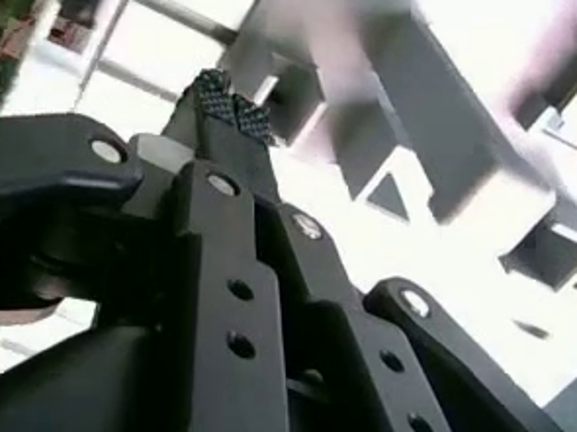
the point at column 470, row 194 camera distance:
26.0 centimeters
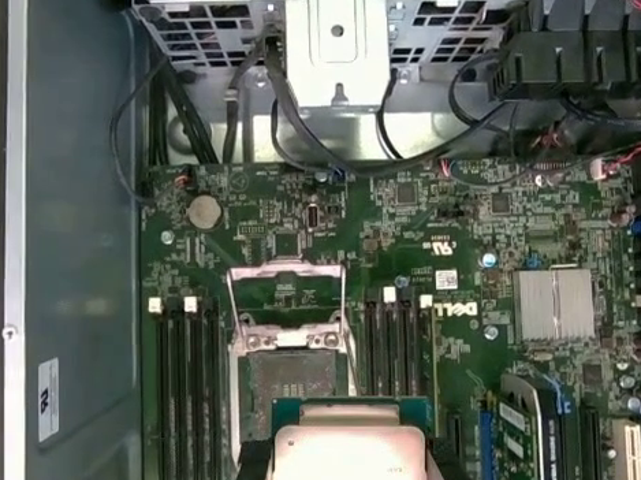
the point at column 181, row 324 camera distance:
32.1 centimeters
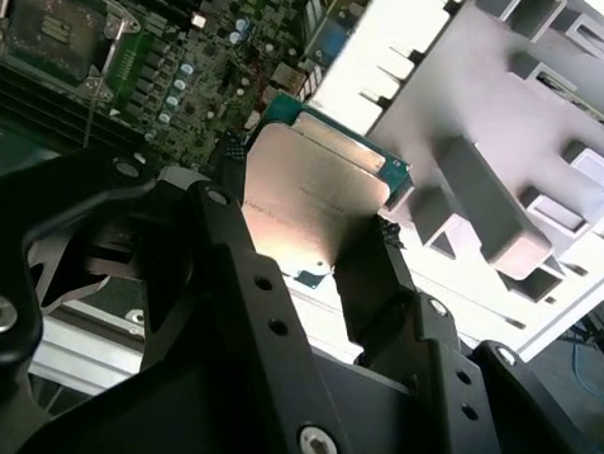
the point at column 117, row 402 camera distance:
6.1 centimeters
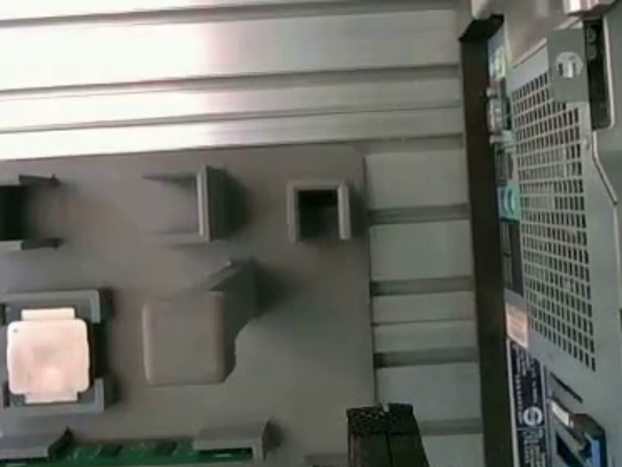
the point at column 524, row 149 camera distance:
29.6 centimeters
